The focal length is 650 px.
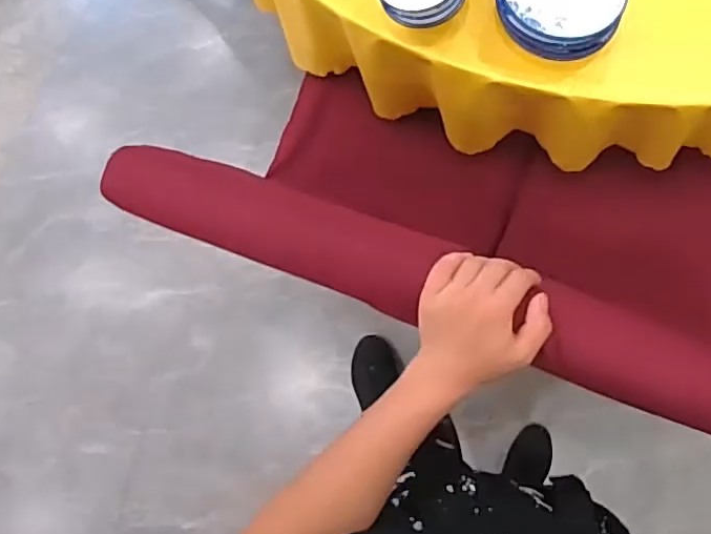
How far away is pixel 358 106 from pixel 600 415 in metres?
0.879

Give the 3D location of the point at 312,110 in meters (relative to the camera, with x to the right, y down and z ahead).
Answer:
(-0.082, -0.276, 1.140)

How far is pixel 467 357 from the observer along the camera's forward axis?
20.64 inches

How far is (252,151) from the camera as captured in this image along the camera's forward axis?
158.1 cm

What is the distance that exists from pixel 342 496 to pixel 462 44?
0.575 m

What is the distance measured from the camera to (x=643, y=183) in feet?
3.051

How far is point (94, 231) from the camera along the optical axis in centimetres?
174.9

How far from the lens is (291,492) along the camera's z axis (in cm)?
49.7

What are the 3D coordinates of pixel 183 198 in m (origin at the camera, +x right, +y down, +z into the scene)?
(-0.183, -0.068, 0.668)

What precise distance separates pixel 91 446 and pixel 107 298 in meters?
0.400

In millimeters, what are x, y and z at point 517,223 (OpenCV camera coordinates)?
(259, -69, 1017)

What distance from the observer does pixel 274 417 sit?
1.544 m

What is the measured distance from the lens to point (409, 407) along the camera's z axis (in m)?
0.523

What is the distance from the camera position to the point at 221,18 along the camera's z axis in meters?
1.728

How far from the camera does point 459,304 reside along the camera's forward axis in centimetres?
53.4

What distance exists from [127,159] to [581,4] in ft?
1.847
